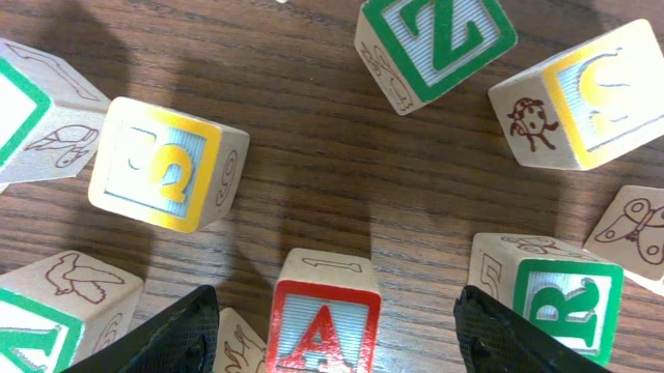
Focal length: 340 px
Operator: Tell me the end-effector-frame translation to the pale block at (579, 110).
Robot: Right by 6.4 centimeters / up by 5.2 centimeters / forward by 1.5 centimeters.
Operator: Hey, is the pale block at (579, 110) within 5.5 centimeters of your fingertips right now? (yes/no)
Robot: No.
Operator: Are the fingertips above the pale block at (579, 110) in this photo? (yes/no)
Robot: No.
